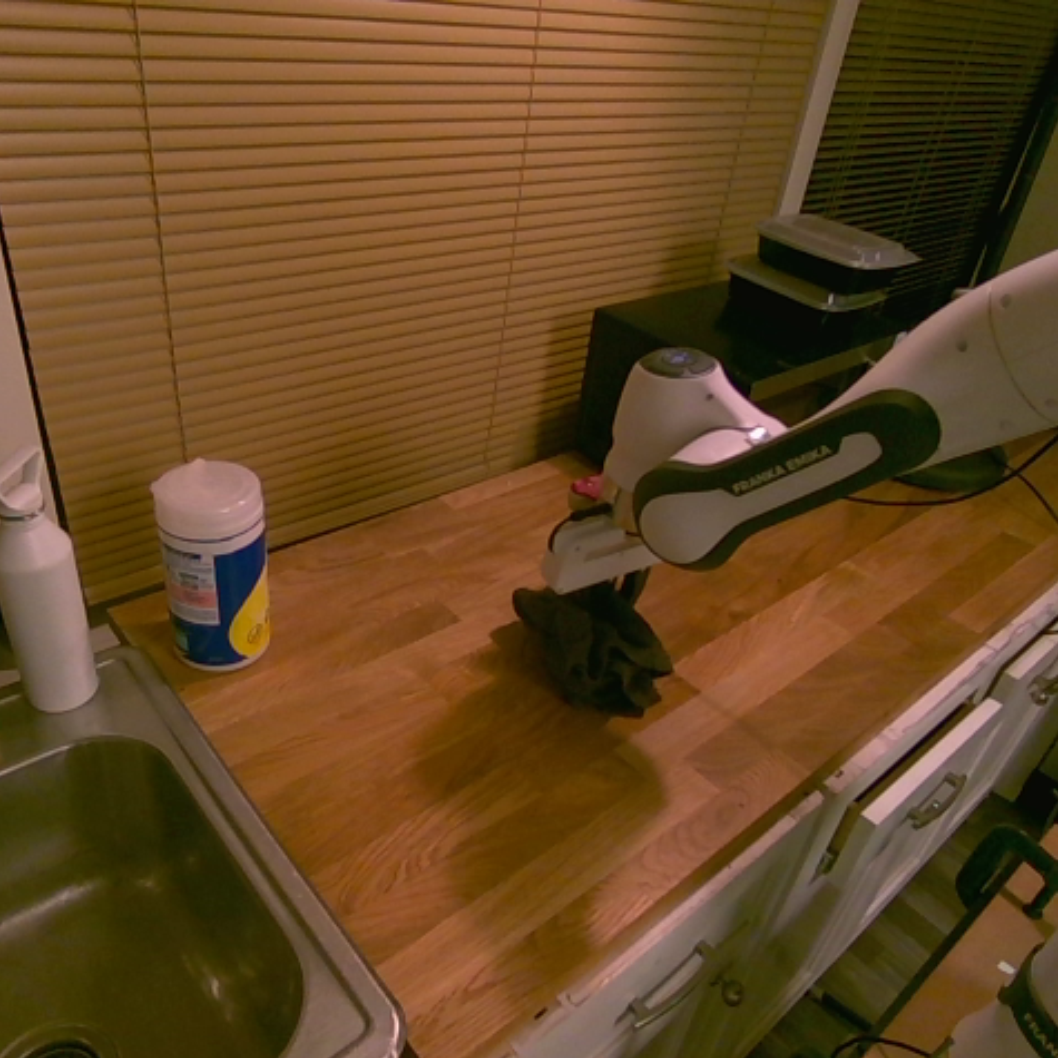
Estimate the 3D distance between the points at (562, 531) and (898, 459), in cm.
33.9
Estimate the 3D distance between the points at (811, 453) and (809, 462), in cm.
0.7
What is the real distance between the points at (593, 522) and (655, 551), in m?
0.143
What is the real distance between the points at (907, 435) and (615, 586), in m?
0.412
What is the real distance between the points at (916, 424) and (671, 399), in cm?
22.7
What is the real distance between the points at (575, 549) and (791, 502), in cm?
25.8
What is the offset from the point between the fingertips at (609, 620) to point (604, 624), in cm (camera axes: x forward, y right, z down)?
-2.1, -0.9, 0.3
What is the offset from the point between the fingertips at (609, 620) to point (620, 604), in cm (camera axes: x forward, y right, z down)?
-1.5, 1.0, -1.9
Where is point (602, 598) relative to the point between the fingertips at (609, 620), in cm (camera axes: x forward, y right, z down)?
-4.8, -1.6, -2.9
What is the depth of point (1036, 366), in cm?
56.1
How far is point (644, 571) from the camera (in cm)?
98.2
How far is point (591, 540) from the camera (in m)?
0.891
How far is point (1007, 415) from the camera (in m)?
0.592
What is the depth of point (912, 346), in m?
0.623
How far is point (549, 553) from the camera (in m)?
0.918
